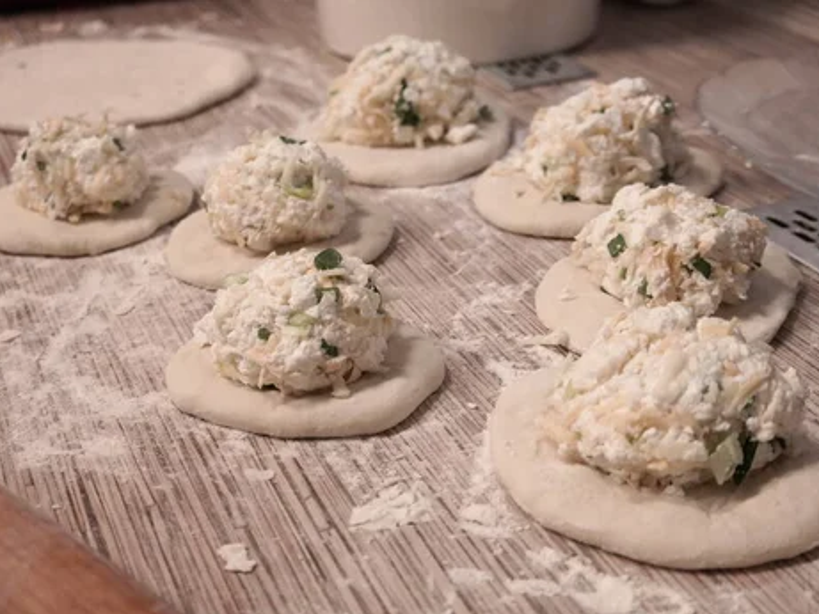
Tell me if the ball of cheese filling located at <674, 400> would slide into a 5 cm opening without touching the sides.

no

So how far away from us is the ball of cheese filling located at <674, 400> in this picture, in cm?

around 55.2 cm

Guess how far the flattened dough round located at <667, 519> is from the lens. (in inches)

around 21.8 in

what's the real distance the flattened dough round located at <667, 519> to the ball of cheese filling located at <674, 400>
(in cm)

around 4.0 cm

